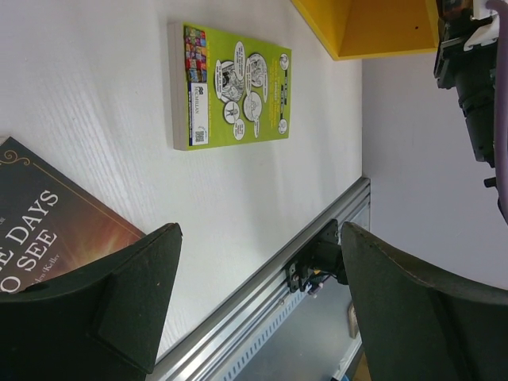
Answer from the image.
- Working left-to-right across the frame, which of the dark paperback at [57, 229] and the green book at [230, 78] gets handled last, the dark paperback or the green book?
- the green book
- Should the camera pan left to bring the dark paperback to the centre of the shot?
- yes
